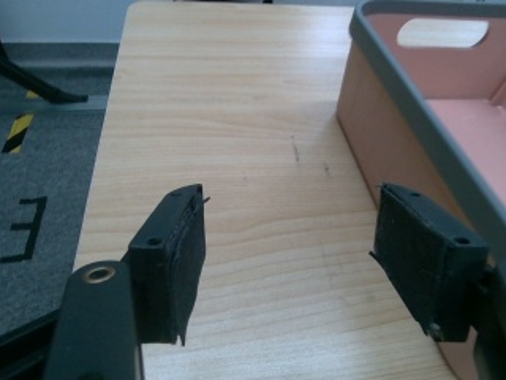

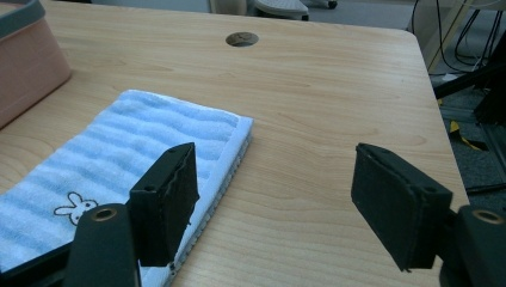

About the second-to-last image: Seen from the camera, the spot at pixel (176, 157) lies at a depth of 25.8 cm.
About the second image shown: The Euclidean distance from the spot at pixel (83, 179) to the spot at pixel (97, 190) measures 1.5 cm.
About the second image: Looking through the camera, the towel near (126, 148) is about 21.8 cm away.
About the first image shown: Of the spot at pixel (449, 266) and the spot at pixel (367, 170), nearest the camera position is the spot at pixel (449, 266).
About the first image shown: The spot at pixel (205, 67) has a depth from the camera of 34.0 cm.
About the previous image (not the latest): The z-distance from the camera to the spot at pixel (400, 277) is 8.7 cm.
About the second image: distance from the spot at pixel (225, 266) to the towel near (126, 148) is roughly 12.6 cm
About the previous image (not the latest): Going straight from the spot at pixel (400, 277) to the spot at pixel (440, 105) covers 29.6 cm.
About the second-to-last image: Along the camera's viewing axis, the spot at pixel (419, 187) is 18.3 cm out.
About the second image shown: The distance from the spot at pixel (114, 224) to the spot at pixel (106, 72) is 33.8 cm.
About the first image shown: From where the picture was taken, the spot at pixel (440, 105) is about 32.5 cm away.
